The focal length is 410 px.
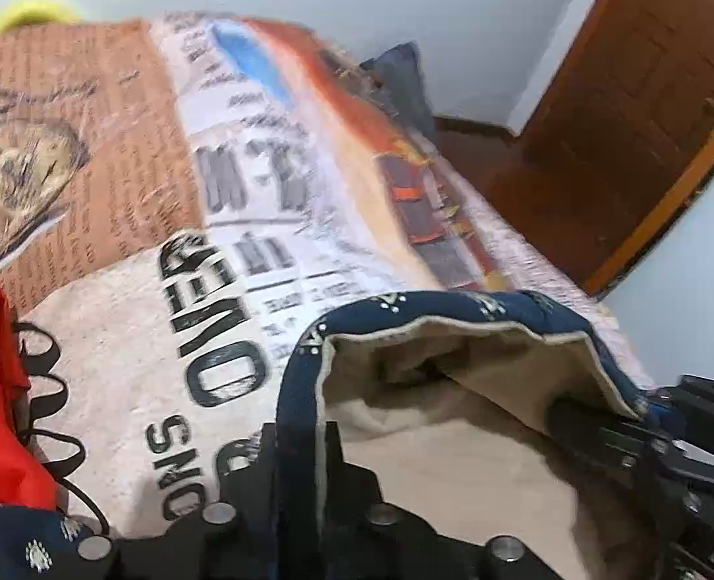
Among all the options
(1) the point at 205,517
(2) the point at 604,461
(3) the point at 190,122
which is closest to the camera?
(1) the point at 205,517

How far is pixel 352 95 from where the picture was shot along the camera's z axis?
449 mm

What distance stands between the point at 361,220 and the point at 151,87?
237 mm

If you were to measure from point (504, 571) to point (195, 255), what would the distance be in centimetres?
22.3

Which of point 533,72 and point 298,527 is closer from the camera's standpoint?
point 298,527

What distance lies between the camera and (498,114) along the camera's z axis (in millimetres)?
1857

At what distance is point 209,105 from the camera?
296mm

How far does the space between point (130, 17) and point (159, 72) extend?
0.79 meters

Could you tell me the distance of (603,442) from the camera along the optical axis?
12.8 cm

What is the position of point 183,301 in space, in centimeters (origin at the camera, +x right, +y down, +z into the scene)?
(-9.6, 0.5, 21.0)

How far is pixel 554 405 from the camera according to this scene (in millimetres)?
149

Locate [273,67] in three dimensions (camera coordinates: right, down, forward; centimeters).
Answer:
(-7.4, -22.4, 35.5)

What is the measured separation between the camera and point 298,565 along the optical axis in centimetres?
7.0

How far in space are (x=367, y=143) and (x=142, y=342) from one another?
0.998ft

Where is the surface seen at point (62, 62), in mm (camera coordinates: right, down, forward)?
(-288, -251, 287)

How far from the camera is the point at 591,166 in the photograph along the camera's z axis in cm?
160.3

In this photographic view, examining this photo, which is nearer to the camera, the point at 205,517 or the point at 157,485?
the point at 205,517

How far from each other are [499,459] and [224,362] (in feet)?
0.45

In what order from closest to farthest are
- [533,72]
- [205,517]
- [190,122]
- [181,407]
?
1. [205,517]
2. [181,407]
3. [190,122]
4. [533,72]

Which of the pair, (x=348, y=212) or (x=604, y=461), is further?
(x=348, y=212)

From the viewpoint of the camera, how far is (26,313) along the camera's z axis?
8.00 inches

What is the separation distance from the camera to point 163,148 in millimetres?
267

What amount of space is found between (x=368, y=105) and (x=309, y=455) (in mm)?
465
